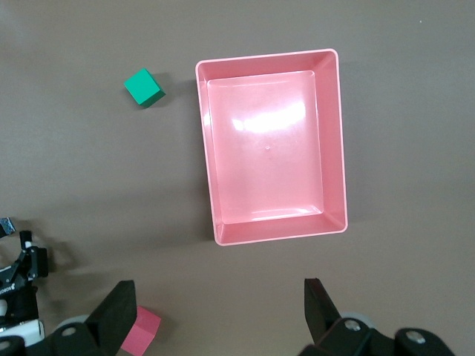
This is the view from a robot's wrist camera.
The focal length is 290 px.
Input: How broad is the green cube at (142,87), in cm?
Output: Probably around 5.1cm.
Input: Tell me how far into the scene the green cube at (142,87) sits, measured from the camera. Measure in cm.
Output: Roughly 52.3cm from the viewpoint.
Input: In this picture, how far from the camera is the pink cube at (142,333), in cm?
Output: Close to 57.2cm.
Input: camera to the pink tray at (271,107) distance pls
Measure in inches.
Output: Around 22.9in.
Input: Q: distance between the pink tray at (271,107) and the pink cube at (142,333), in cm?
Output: The distance is about 52.3cm.
